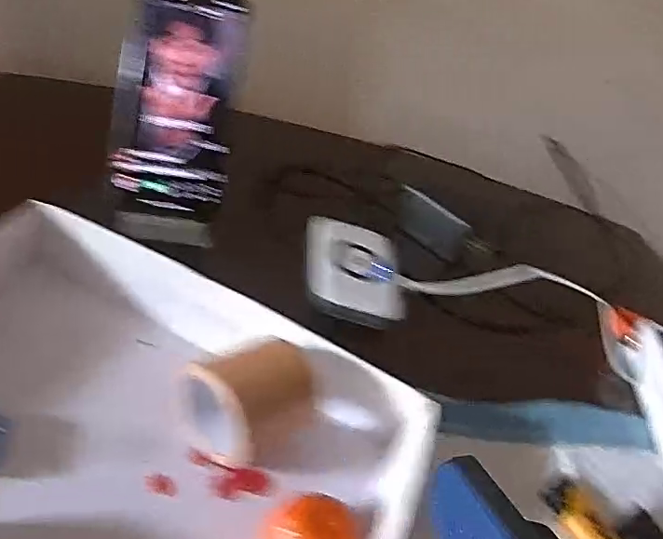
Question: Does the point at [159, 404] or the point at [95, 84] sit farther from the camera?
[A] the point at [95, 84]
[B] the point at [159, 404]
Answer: A

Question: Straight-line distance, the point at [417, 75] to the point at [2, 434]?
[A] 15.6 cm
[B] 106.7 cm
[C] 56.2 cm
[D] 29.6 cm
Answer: C

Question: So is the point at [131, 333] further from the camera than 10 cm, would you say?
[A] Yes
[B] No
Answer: A

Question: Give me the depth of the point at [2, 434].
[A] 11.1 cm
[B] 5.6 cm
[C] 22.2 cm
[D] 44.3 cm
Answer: C

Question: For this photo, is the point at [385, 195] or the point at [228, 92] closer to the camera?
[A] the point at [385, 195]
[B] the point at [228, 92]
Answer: B

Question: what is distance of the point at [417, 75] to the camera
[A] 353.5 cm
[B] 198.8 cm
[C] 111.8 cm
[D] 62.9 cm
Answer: D

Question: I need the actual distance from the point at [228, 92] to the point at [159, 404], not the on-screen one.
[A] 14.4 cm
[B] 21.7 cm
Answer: B

